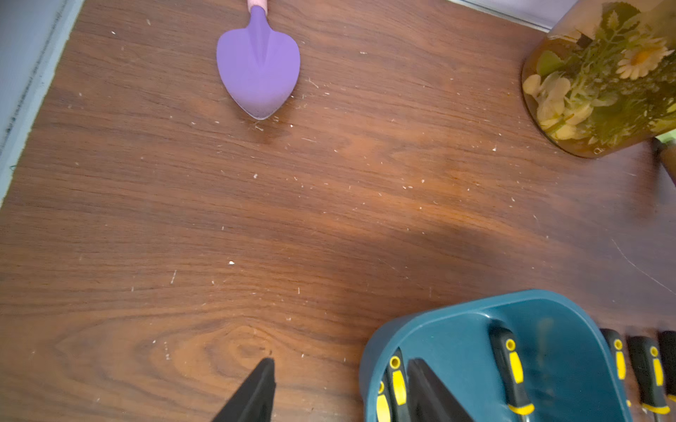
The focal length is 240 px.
Query: Estimate the distance that separates pixel [261, 284] and pixel [136, 226].
A: 104 mm
B: 65 mm
Result: A: 104 mm
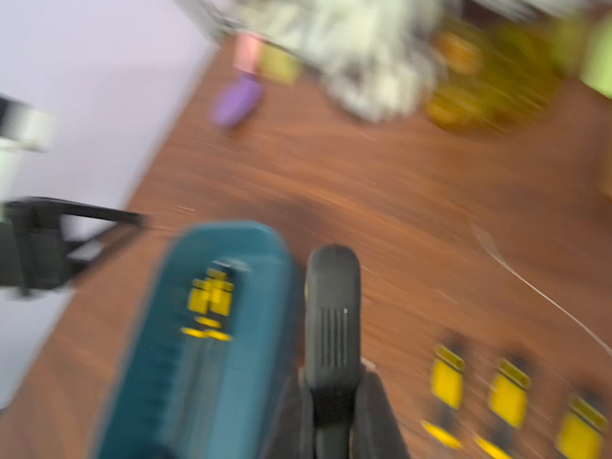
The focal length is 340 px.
Query: Estimate the distance that separates pixel [77, 151] and pixel [12, 23].
A: 313 mm
B: 188 mm
C: 113 mm
Result: B: 188 mm
